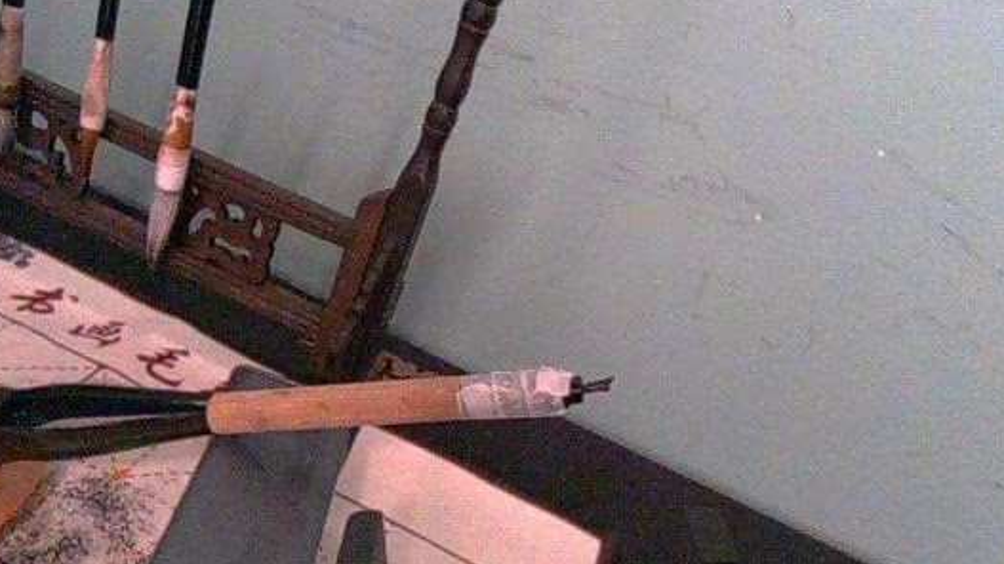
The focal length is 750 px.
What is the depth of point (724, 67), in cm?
36.3
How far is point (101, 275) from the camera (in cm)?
39.8
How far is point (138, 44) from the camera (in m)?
0.447
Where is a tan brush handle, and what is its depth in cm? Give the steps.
Position in the image: (498, 395)
Opposite edges: (206, 417), (569, 390)
Span in pixels = √((569 − 206)² + (417 − 390)²) = 364 px
True span ≈ 11.1 cm
Depth = focal length × true span / span in pixels = 750 × 11.1 / 364 = 22.9 cm
